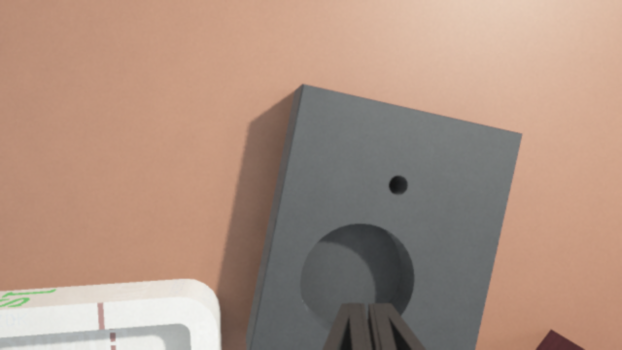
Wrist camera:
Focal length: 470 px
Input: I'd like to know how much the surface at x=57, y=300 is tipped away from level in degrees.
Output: 90°
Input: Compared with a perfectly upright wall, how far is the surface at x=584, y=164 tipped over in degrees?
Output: 90°
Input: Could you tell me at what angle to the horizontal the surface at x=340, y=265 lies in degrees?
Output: 0°
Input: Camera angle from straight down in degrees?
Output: 10°
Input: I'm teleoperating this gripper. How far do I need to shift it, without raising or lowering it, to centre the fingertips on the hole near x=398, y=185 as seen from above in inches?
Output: 1.4 in
